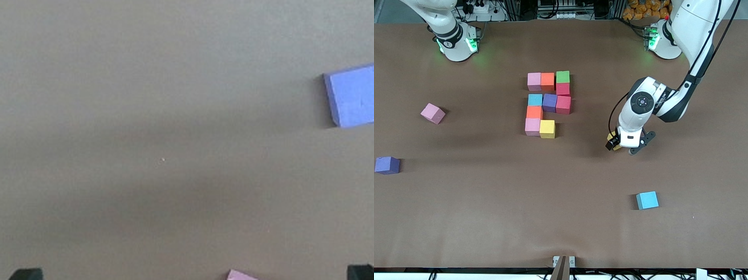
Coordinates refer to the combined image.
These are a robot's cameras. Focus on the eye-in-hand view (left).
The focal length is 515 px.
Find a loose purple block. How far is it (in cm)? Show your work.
Location: (361, 95)
Opposite edges: (355, 68), (365, 123)
Apparent size = √((365 − 355)² + (123 − 68)²) = 56 px
Actual size ≈ 6.1 cm
Depth = focal length × actual size ÷ apparent size = 515 × 6.1 ÷ 56 = 56.1 cm
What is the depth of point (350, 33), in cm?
60.2
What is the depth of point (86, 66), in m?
0.62
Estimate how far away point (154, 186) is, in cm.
62.3
